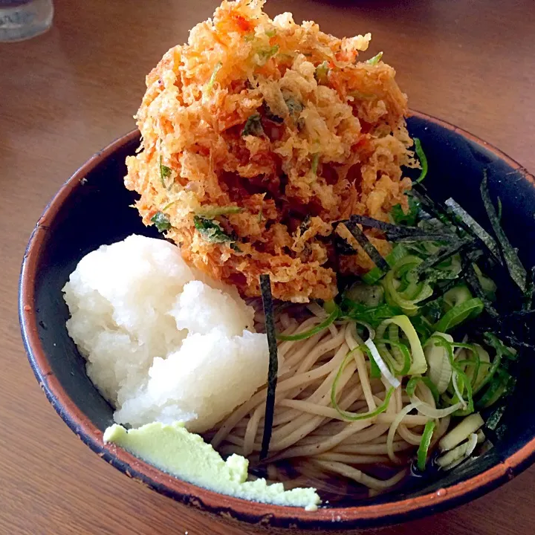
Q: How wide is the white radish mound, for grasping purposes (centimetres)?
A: 7.0 cm
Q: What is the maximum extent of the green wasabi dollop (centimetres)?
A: Approximately 6.3 cm.
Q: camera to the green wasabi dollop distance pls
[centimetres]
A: It's 23.2 cm away.
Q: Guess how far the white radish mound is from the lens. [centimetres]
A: 27.3 cm, roughly.
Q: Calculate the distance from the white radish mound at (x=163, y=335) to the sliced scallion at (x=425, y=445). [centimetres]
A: 9.3 cm or so.
